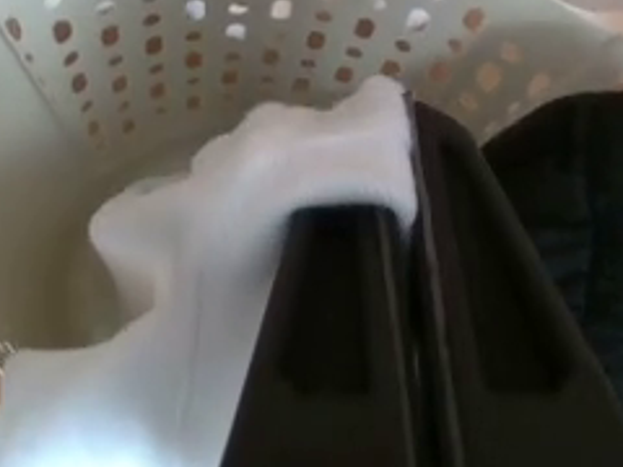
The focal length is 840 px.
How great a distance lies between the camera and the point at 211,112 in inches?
30.08

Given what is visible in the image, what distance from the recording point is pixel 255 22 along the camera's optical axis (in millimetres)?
657

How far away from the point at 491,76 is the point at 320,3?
0.463ft

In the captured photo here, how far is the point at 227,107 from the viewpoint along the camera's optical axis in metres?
0.761

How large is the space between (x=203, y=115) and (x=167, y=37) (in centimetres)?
12.8

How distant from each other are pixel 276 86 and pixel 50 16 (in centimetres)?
23.3

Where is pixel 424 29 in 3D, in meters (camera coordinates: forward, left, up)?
(0.632, -0.087, 0.155)

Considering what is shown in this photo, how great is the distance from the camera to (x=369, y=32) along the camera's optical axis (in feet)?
2.157

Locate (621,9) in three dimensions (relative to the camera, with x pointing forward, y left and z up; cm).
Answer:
(93.0, -35.3, 25.4)

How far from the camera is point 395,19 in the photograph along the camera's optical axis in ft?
2.083

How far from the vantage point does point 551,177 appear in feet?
1.456

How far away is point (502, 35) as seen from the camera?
59.2 centimetres

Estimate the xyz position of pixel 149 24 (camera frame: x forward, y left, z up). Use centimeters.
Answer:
(62.1, 11.9, 15.5)

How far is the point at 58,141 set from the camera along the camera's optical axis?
0.643m

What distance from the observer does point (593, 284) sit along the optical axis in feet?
1.383
